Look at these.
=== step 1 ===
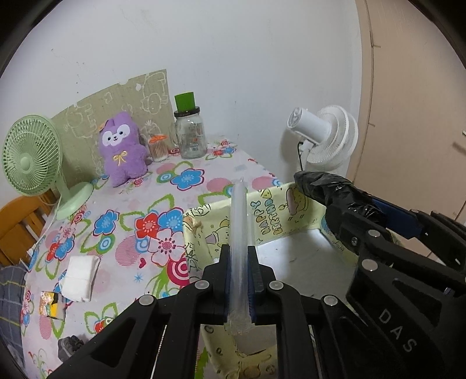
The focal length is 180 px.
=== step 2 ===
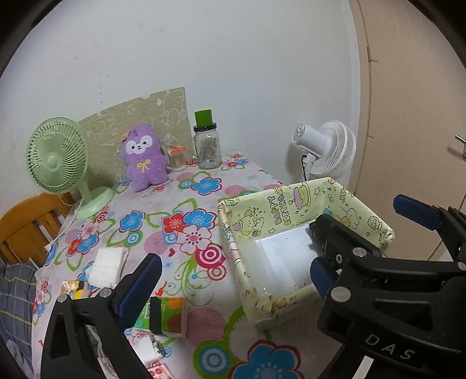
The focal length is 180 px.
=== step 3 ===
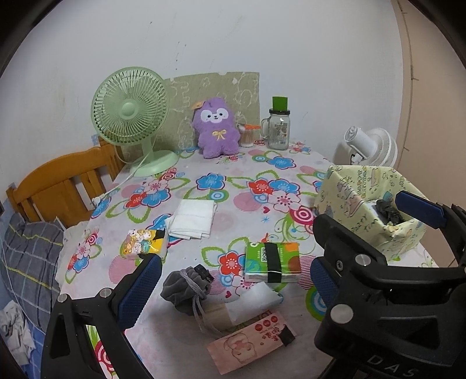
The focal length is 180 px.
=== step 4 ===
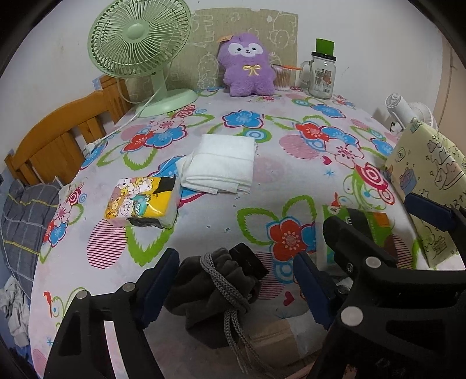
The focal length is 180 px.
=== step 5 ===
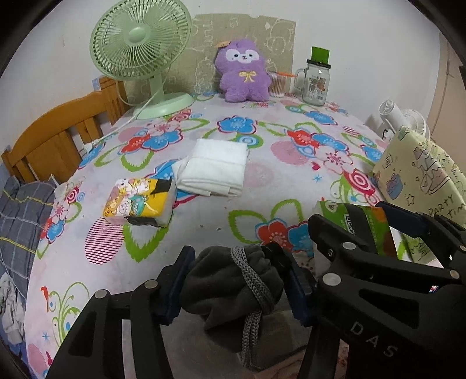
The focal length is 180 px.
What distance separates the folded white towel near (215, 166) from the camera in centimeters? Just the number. 19.0
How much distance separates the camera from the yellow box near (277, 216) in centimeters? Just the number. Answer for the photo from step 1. 21.4
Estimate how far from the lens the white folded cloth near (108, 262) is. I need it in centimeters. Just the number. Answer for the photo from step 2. 25.6
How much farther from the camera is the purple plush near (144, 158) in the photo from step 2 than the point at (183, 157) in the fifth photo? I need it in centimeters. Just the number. 24.0
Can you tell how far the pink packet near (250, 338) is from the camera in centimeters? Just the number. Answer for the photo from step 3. 15.1
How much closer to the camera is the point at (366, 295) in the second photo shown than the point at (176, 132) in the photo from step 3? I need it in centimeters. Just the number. 57.1
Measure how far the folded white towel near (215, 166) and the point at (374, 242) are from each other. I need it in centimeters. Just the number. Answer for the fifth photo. 16.7
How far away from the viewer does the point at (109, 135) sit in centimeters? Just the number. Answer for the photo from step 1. 39.5
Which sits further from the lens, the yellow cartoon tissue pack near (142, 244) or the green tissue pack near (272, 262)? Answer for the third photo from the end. yellow cartoon tissue pack
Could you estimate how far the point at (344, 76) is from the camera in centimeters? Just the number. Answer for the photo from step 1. 66.4
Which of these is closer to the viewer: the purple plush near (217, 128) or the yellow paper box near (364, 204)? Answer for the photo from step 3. yellow paper box
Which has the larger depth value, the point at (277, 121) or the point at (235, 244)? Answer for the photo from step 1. point at (277, 121)
